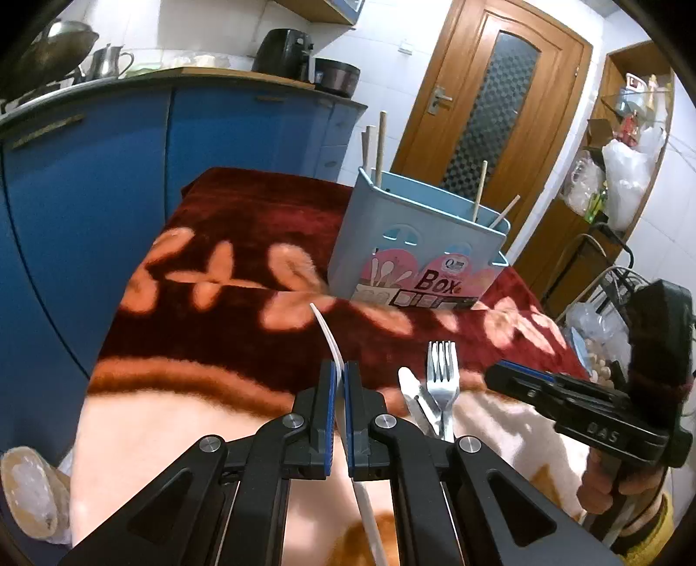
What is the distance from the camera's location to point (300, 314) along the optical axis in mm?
218

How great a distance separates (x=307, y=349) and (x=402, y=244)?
112mm

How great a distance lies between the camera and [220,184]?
1.208 feet

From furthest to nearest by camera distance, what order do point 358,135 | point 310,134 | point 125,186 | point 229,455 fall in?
point 358,135, point 310,134, point 125,186, point 229,455

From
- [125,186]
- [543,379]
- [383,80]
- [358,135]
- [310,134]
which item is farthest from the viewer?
[358,135]

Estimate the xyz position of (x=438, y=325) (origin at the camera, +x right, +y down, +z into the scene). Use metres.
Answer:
(0.097, 0.028, 0.258)

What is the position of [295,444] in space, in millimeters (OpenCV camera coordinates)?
(-14, 44, 72)

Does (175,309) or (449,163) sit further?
(449,163)

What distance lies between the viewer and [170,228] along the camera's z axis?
0.834ft

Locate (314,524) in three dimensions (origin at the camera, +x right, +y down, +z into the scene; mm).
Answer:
(-15, 123, 107)

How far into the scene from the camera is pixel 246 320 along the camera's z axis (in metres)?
0.197

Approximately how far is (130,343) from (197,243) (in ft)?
0.448

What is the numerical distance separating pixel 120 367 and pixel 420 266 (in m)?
0.253

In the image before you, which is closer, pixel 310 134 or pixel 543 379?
pixel 543 379

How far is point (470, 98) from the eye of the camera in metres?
1.031

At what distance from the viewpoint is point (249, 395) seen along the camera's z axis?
0.156 m

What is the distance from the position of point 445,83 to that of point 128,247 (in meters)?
1.584

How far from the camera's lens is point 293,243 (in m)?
0.294

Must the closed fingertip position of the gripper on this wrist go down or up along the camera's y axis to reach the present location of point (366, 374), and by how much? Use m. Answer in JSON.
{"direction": "down", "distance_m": 0.022}

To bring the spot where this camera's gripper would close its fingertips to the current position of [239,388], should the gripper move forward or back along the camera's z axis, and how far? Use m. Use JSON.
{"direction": "forward", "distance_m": 0.026}

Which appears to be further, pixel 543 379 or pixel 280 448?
pixel 543 379

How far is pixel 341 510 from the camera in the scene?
11.7 cm

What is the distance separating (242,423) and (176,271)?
166 millimetres

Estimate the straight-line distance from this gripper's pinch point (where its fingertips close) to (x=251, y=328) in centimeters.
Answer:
9.3

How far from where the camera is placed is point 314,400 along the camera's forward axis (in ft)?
0.299

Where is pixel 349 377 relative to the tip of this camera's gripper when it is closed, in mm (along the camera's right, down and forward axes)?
(3, -3, -26)

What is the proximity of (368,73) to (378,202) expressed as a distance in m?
1.539
